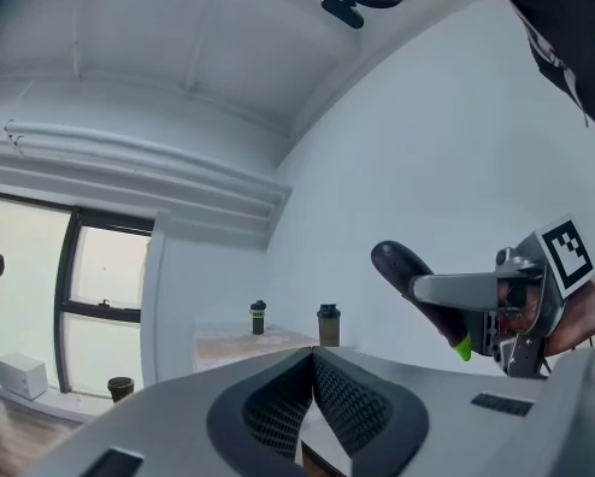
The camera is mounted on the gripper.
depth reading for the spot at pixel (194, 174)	4.3ft.
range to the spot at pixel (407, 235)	2.0ft.
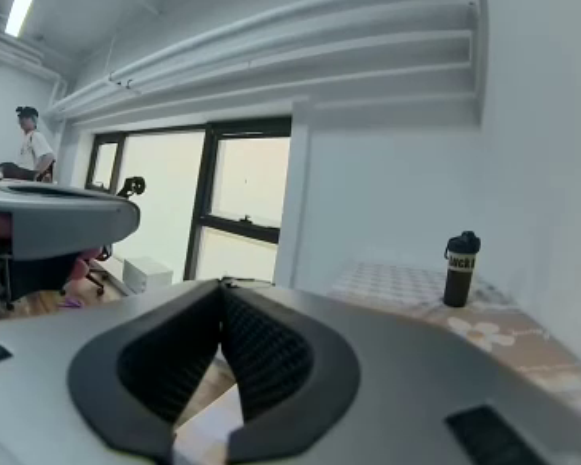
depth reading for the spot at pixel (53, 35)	5.3ft.
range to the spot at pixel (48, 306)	4.5ft.
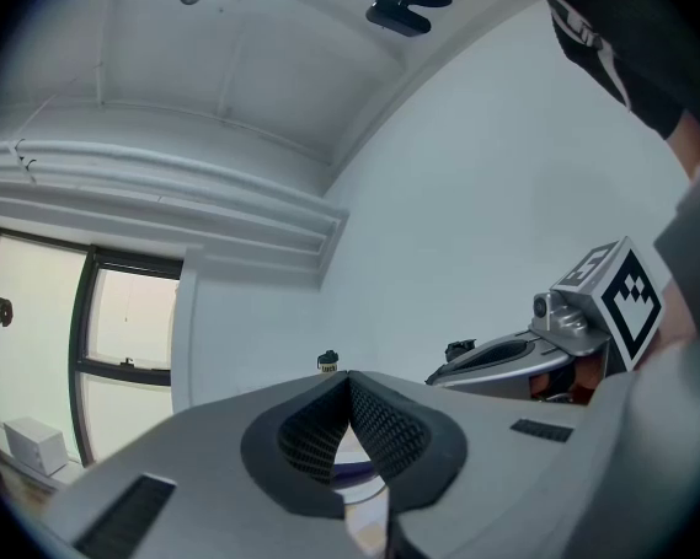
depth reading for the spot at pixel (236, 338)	3.7ft.
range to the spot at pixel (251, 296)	4.1ft.
